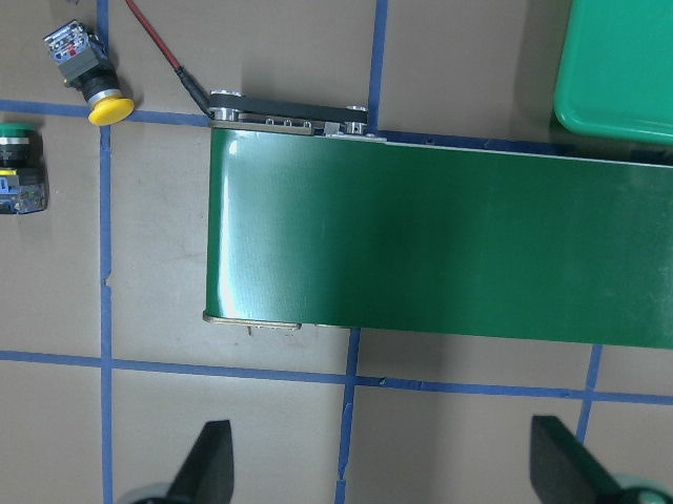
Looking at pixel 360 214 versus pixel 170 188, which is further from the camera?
pixel 170 188

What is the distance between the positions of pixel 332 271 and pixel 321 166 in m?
0.083

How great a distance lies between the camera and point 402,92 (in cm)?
43.3

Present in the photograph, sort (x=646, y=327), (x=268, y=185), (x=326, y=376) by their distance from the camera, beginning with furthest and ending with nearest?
1. (x=326, y=376)
2. (x=646, y=327)
3. (x=268, y=185)

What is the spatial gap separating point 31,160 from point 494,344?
1.530 ft

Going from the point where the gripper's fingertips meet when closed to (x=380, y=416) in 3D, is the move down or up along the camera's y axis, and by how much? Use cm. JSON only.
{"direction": "down", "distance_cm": 10.7}

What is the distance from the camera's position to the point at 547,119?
0.438 m

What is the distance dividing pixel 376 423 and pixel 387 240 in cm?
21.2

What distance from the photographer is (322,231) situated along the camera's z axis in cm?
38.3

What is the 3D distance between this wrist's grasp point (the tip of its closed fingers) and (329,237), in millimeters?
236

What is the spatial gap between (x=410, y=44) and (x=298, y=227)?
19.2cm

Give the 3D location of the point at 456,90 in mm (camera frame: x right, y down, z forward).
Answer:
(104, -145, 433)

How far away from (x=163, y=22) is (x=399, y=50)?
206mm

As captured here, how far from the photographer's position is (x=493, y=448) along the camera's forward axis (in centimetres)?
50.0

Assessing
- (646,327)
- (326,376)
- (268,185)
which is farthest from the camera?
(326,376)

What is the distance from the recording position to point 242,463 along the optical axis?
50.0 centimetres

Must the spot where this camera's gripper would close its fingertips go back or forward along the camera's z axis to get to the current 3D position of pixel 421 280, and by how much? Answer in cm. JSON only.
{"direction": "forward", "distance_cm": 23.1}

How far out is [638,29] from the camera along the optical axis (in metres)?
0.423

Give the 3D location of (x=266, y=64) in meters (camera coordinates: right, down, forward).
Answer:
(-0.064, -0.166, 0.427)

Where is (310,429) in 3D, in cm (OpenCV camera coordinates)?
(-2.9, 17.8, 49.4)

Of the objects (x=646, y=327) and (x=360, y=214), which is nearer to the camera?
(x=360, y=214)

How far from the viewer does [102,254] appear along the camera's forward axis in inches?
18.05

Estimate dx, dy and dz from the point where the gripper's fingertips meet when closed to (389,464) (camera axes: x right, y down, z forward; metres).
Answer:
(0.039, 0.160, 0.342)

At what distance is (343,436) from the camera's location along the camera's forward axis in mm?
495

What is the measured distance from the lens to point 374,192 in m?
0.379

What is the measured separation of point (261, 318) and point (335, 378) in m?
0.129

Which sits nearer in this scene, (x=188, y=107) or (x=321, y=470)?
(x=188, y=107)
